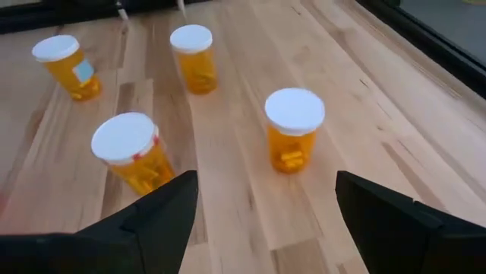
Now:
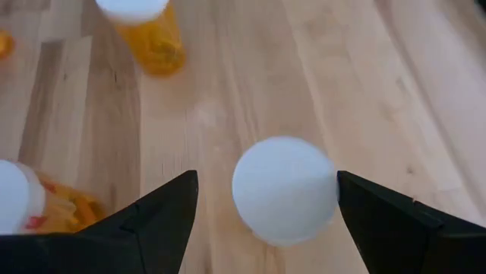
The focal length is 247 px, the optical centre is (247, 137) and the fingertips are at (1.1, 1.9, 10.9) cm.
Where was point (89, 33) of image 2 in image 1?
[150, 76]
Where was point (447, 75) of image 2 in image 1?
[393, 75]
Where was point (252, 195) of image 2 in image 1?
[282, 117]
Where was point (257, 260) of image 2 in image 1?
[284, 189]
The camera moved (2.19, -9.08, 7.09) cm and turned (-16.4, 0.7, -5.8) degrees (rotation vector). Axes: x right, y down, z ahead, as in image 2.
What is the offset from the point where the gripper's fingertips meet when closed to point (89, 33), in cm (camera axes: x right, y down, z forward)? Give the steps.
Match in image 1: (150, 76)
Lens distortion: small
Without the rotation = (150, 76) rotated by (16.4, -0.7, 5.8) degrees = (145, -19)
Parallax in x = 145 − 89 = 56 px
Pixels from centre = 145 − 247 = -102 px
Depth = (focal length × move right − pixels from centre × move ahead) ÷ parallax = (247 × 2.19 − (-102) × 7.09) ÷ 56 = (540.93 − (-723.18)) ÷ 56 = 1264.11 ÷ 56 = 22.6 cm
Right of the camera ≈ -14.7 cm
Down from the camera ≈ -9.6 cm
Offset = (right, down, depth) − fingertips = (-14.7, -9.6, 22.6) − (1.1, 1.9, 10.9) = (-15.8, -11.5, 11.7) cm
Is that point where the fingertips would close? no
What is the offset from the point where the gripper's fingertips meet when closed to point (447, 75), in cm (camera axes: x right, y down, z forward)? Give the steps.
Match in image 1: (393, 75)
Lens distortion: small
Without the rotation = (393, 75) rotated by (16.4, -0.7, 5.8) degrees = (415, 10)
Parallax in y = 10 − 75 = -65 px
Pixels from centre = 10 − 137 = -127 px
Depth = (focal length × move down − pixels from centre × move ahead) ÷ parallax = (247 × (-9.08) − (-127) × 7.09) ÷ (-65) = (-2242.76 − (-900.43)) ÷ (-65) = -1342.33 ÷ (-65) = 20.7 cm
Right of the camera ≈ 17.0 cm
Down from the camera ≈ -5.2 cm
Offset = (right, down, depth) − fingertips = (17.0, -5.2, 20.7) − (1.1, 1.9, 10.9) = (15.9, -7.1, 9.8) cm
Is that point where the fingertips would close? no
